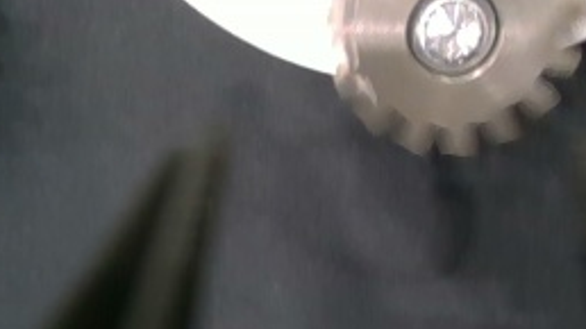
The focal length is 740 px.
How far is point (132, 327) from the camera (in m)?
0.08
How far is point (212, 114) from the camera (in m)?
0.16
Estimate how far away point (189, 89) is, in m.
0.16
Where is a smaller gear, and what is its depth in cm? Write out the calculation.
Pixel: (455, 7)
Opposite edges: (332, 23), (575, 23)
Span in the image = 575 − 332 = 243 px
Physical span ≈ 3.9 cm
Distance from the camera = focal length × physical span / span in the image = 740 × 3.9 / 243 = 11.9 cm
